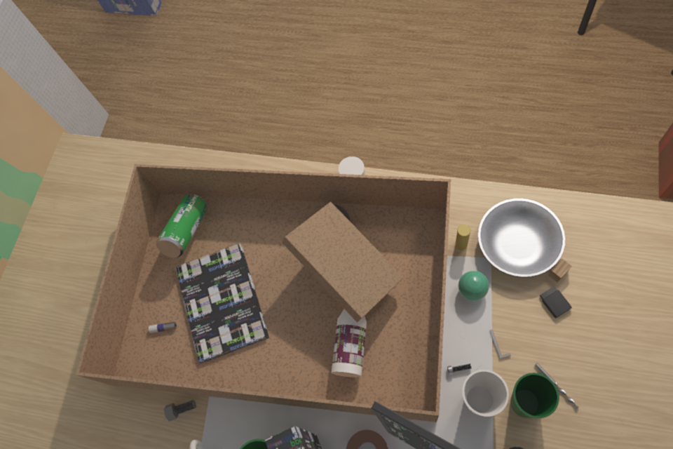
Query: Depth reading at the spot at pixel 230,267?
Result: 114.0 cm.
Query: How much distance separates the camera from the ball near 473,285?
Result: 102.7 cm.
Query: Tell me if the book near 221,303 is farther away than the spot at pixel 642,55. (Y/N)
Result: N.
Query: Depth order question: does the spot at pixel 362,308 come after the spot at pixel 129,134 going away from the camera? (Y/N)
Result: N.
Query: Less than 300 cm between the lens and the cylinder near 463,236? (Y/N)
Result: Y.
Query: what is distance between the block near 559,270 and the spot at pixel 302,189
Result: 49.4 cm.
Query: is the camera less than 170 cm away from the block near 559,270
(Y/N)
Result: Y.
